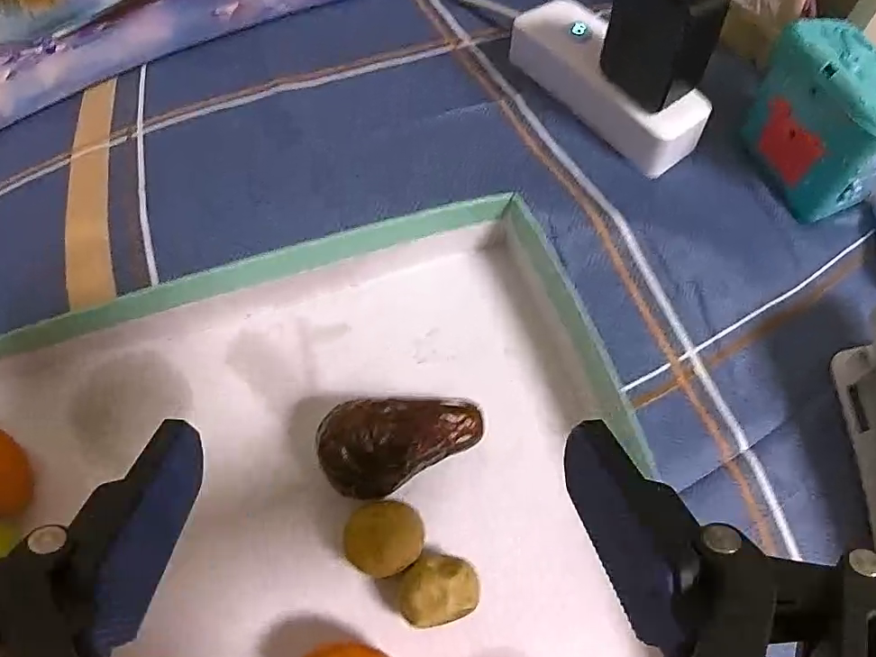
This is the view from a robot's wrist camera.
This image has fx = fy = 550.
Operator: Hooking the black charger and towing it leftward across the picture would take it which way, toward the centre or away from the centre?
Robot: toward the centre
Operator: To shift a zoomed-in viewing window from the black charger over to the brown pear-shaped fruit at pixel <396, 446>, would the window move right or left?
Robot: left
Operator: Suppose the teal box at pixel <834, 122> gets flicked horizontally so it crosses the whole picture before leaving. Does it go right or left?
Robot: left
Operator: Is the teal box at pixel <834, 122> closer to the left or right edge of the photo?
Robot: right
